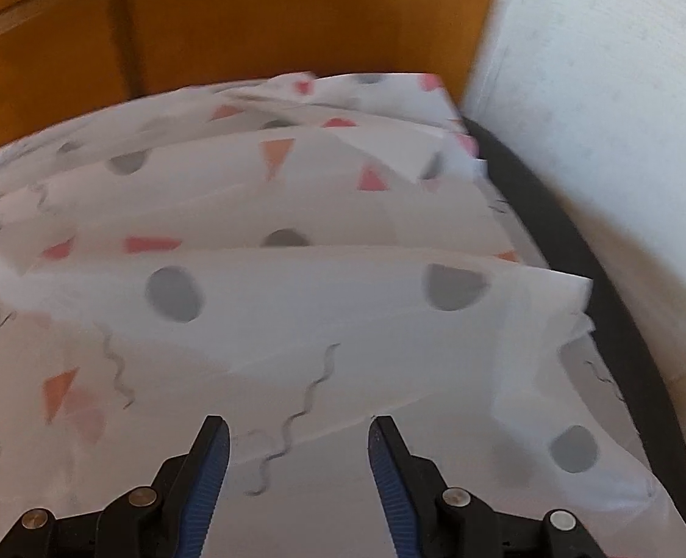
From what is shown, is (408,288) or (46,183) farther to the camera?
(46,183)

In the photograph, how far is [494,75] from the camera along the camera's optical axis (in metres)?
0.39

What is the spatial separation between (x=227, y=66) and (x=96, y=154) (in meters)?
0.15

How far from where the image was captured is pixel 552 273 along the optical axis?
0.17m

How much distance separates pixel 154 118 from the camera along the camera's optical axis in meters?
0.29

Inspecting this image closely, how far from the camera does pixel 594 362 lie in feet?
0.73

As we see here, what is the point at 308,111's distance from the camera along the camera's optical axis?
28.1cm

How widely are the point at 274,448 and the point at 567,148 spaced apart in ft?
1.25

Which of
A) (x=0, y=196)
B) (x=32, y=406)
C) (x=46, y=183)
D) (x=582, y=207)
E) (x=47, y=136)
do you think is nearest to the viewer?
(x=32, y=406)

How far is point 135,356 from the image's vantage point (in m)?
0.17

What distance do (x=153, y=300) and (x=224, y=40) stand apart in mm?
257

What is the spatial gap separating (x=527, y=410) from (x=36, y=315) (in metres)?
0.29

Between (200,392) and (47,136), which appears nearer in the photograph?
(200,392)

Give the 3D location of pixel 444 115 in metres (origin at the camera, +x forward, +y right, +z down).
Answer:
(0.286, 0.087, -0.137)

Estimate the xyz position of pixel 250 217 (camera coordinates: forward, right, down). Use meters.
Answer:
(0.239, -0.060, -0.041)

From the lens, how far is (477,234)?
0.881ft

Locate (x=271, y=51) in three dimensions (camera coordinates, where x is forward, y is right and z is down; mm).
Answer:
(309, -60, -221)

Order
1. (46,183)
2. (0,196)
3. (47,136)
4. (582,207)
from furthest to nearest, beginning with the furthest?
(582,207), (47,136), (0,196), (46,183)

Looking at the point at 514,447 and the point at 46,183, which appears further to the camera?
the point at 46,183

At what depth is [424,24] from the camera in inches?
13.09

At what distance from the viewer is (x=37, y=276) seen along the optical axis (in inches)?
6.69

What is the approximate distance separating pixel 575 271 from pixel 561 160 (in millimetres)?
137

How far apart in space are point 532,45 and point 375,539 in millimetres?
463
